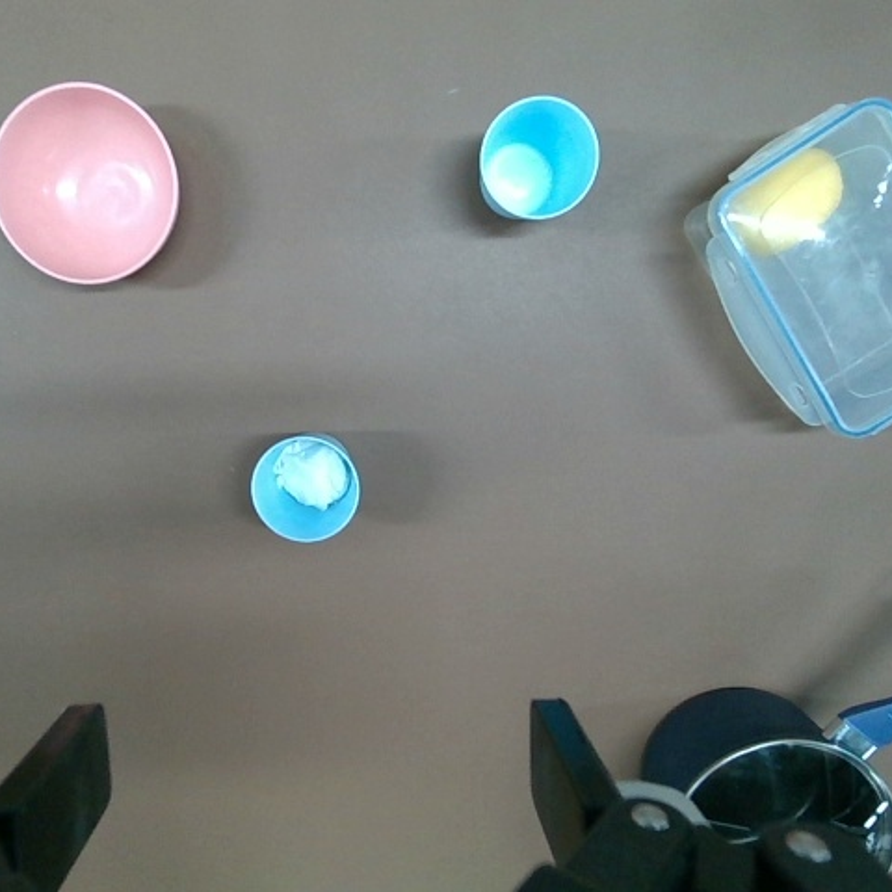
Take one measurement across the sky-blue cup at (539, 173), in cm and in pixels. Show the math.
Real span ≈ 8.5 cm
Edges: (539, 97), (539, 218)
Span in the image = 218 − 97 = 121 px
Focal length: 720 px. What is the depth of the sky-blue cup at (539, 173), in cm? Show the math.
Distance = focal length × real span ÷ span in the image = 720 × 8.5 ÷ 121 = 50.6 cm
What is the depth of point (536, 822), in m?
0.643
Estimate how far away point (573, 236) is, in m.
0.550
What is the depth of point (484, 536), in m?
0.595
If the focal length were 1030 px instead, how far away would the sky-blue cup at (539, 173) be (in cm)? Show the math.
Distance = focal length × real span ÷ span in the image = 1030 × 8.5 ÷ 121 = 72.4 cm
